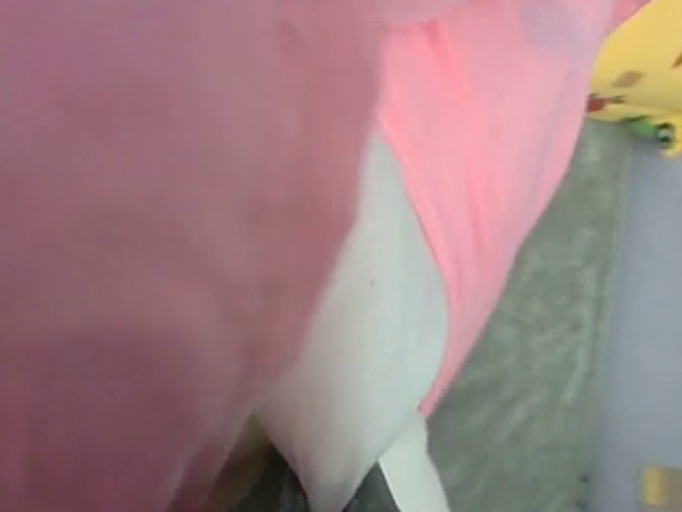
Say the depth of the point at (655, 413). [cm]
80 cm
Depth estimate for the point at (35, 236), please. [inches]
5 in
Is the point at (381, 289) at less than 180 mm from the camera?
yep
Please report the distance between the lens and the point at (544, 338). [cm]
68 cm
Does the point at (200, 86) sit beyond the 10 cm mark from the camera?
yep
